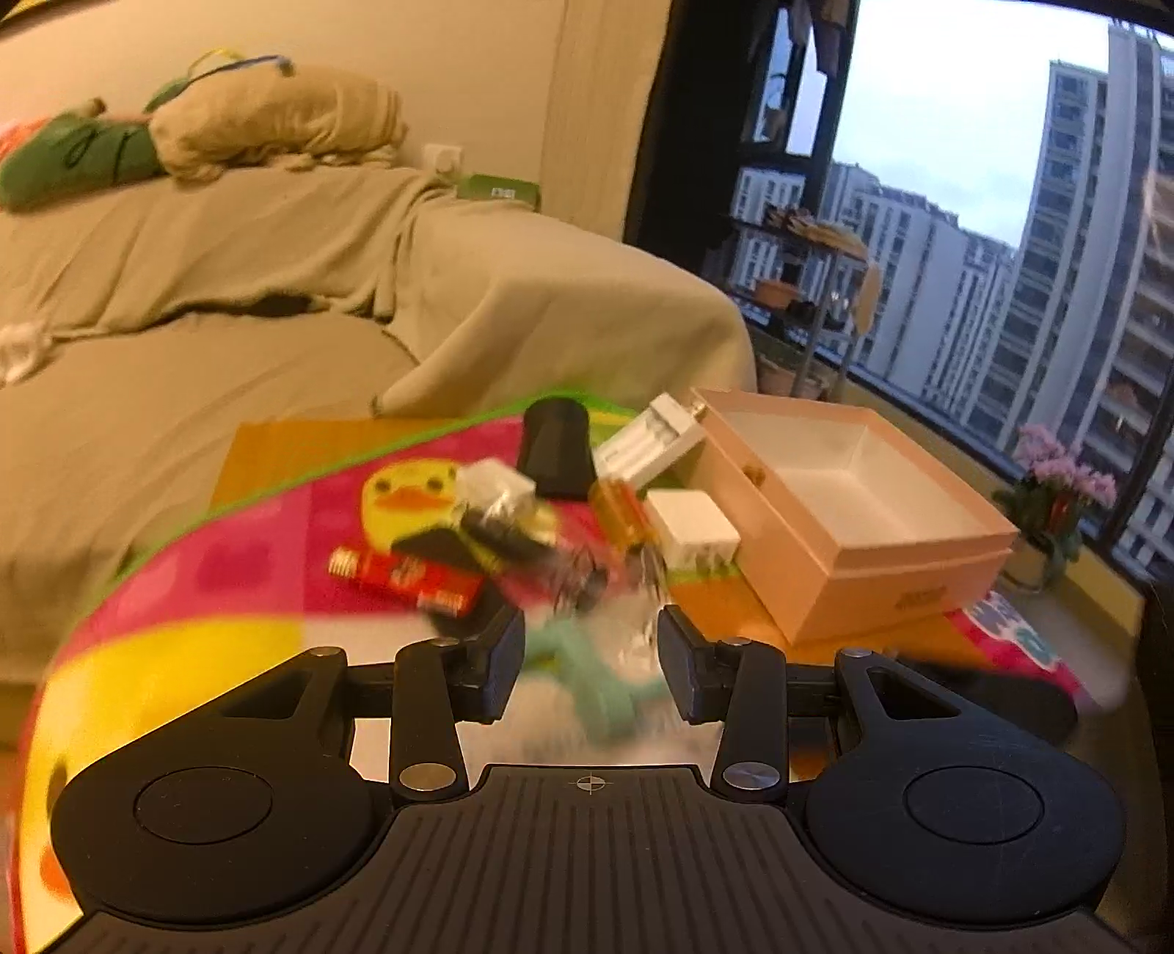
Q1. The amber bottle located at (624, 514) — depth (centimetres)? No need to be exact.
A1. 31

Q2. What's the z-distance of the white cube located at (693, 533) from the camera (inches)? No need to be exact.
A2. 12

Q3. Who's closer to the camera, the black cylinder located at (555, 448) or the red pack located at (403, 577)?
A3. red pack

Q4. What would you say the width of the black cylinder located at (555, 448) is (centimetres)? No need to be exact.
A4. 5

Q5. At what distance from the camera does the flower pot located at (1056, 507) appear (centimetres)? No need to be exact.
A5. 120

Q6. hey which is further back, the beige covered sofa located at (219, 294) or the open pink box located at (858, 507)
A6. beige covered sofa

